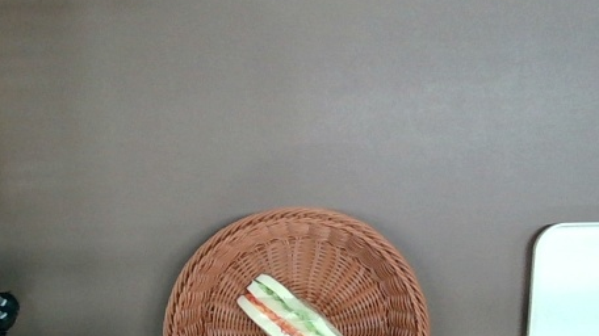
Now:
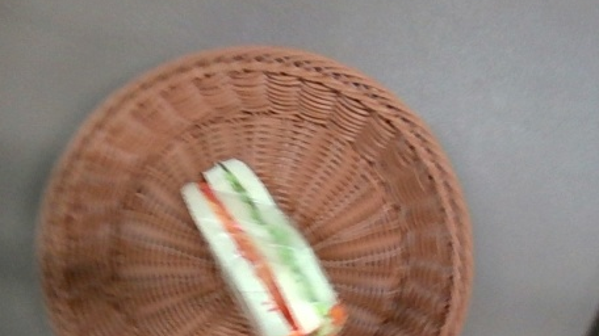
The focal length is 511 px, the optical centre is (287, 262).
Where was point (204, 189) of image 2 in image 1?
[250, 298]
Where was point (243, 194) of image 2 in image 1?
[274, 295]
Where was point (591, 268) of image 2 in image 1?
[506, 264]
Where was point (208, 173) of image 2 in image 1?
[249, 288]
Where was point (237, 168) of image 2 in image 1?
[265, 280]
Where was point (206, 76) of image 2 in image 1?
[234, 239]
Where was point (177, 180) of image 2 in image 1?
[233, 296]
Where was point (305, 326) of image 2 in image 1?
out of view
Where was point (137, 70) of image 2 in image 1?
[189, 240]
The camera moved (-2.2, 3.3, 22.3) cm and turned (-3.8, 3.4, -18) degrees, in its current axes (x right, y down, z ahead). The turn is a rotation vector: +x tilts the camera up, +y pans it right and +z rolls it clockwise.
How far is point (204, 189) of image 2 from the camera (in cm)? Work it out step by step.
Same point in image 1: (250, 298)
Lens distortion: small
Without the rotation = (250, 298) rotated by (3.8, -3.4, 18) degrees = (216, 247)
Disparity in y = 247 - 189 = 58 px
Pixels from centre = 247 - 262 = -15 px
Depth = (focal length · move down - pixels from centre · move ahead) / disparity = (511 · 3.3 - (-15) · 22.3) / 58 = (1686.3 - (-334.5)) / 58 = 2020.8 / 58 = 34.8 cm
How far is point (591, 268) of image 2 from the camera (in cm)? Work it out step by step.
Same point in image 1: (506, 264)
Lens distortion: small
Without the rotation = (506, 264) rotated by (3.8, -3.4, 18) degrees = (465, 292)
Disparity in x = 465 - 591 = -126 px
Pixels from centre = 465 - 287 = 178 px
Depth = (focal length · move right - pixels from centre · move ahead) / disparity = (511 · (-2.2) - 178 · 22.3) / (-126) = (-1124.2 - 3969.4) / (-126) = -5093.6 / (-126) = 40.4 cm
